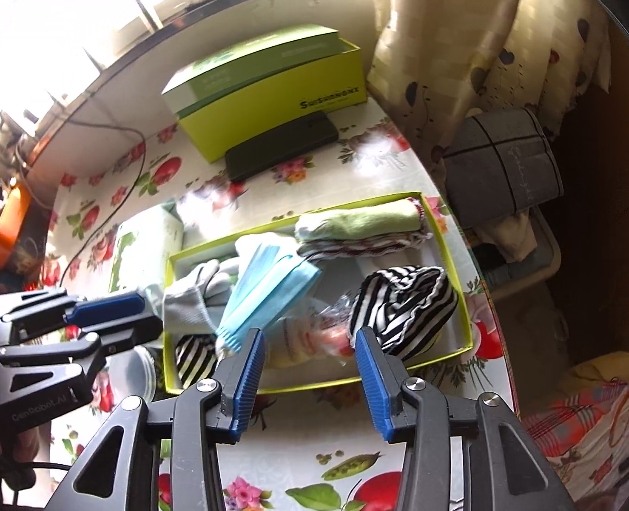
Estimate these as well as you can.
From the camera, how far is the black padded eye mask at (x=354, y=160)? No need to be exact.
Black padded eye mask not visible
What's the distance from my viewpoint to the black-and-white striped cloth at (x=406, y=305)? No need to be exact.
0.18 m
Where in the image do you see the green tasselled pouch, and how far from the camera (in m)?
Green tasselled pouch not visible
